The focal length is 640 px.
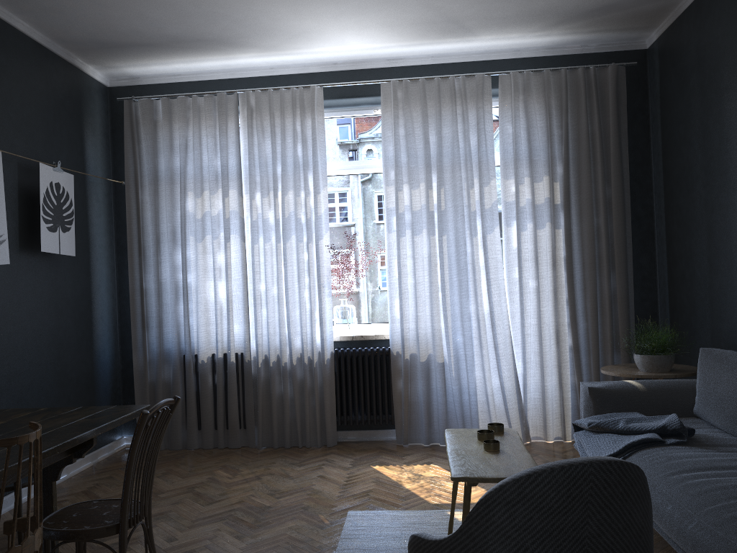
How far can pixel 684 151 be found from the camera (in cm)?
431

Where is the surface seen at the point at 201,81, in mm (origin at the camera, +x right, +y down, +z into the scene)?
(-1357, -1668, 5176)

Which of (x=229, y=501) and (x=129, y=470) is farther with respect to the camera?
(x=229, y=501)

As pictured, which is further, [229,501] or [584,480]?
[229,501]

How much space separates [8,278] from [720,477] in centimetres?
388

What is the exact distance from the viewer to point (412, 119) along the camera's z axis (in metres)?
4.85

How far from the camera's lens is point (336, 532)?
3.16 m

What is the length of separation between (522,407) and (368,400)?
1161mm

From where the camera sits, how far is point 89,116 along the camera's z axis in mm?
4923

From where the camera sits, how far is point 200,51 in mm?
4700

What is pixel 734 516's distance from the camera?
2082mm

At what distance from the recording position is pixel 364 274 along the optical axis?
5.28 m

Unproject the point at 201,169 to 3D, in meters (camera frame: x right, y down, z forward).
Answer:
(-1.31, -0.92, 5.01)

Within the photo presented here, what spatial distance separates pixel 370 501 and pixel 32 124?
322 cm

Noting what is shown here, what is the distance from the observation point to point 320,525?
327 centimetres

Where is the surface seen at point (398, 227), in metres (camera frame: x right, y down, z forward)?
(0.23, -0.44, 4.83)

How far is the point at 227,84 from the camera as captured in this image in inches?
203

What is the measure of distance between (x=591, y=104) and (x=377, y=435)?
3007 mm

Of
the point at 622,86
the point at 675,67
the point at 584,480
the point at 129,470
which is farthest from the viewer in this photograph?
the point at 622,86

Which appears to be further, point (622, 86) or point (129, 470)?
point (622, 86)

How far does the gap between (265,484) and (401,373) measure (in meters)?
1.37

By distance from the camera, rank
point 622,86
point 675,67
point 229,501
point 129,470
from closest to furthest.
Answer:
1. point 129,470
2. point 229,501
3. point 675,67
4. point 622,86

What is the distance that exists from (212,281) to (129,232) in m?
0.76
